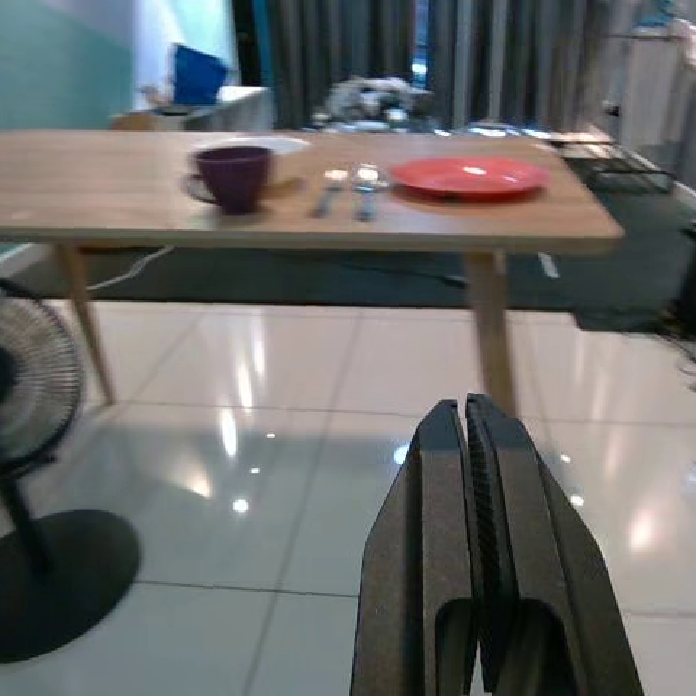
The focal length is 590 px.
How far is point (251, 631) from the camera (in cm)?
94.6
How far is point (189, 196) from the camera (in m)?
0.725
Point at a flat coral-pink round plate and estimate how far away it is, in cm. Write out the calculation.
Location: (470, 176)
Edge pixels: (393, 179), (547, 179)
Span in pixels = 547 - 393 = 154 px
True span ≈ 19.3 cm
Distance = focal length · true span / span in pixels = 590 · 19.3 / 154 = 73.9 cm
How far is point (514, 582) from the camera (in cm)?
6.7
